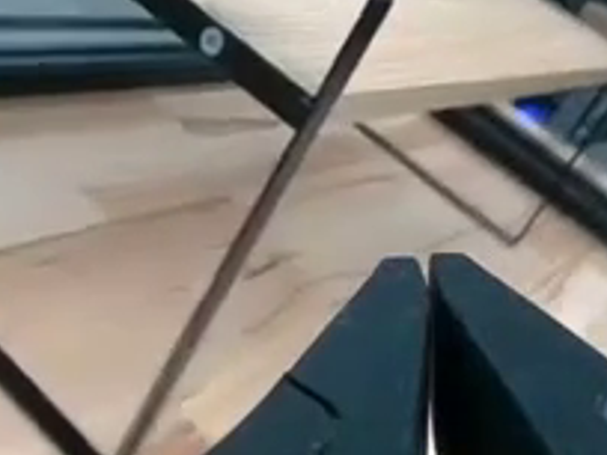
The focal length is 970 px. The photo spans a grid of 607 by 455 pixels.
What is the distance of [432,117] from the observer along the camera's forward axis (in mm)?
791

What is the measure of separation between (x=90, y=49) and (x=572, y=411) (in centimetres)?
49.1

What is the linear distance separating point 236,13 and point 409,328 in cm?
19.9

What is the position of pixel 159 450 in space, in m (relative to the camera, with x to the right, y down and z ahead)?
(-0.048, 0.074, 0.336)

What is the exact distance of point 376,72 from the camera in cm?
29.2

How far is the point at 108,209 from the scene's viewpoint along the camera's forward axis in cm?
43.9

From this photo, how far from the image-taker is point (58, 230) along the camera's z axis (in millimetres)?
409

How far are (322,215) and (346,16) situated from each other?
0.228 meters

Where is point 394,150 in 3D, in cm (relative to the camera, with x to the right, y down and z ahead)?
(6.5, -5.6, 68.8)

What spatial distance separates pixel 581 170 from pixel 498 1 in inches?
13.10

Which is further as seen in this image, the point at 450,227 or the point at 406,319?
the point at 450,227

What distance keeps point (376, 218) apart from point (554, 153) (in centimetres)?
30.0

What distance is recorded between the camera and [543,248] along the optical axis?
2.194 ft

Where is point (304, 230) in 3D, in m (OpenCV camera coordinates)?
(0.001, 0.000, 0.517)

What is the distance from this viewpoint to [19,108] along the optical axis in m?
0.476

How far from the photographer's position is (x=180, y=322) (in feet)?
1.311

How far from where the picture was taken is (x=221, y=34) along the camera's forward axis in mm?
258

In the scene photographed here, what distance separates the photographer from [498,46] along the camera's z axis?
420mm

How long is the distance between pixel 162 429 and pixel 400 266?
25.6 cm

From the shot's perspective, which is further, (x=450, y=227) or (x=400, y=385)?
(x=450, y=227)
